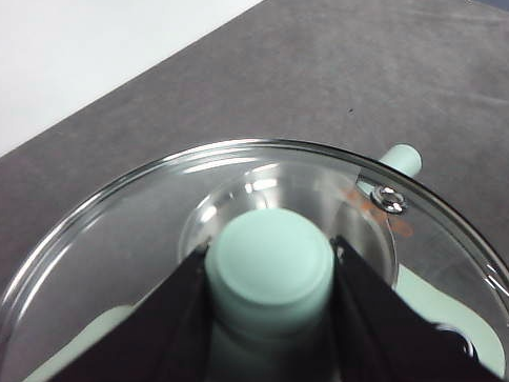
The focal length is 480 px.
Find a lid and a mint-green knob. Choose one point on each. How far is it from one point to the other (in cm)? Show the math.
Lid: pixel (102, 259), depth ≈ 16.8 cm
Mint-green knob: pixel (268, 262), depth ≈ 10.9 cm
Difference in the image plane ≈ 6.0 cm
Depth difference = 16.8 - 10.9 = 5.9 cm
Distance = √(difference in the image plane² + depth difference²) = √(6.0² + 5.9²) = 8.4 cm
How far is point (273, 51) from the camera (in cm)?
74.7
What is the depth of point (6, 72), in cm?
55.7
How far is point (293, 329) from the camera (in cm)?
10.4
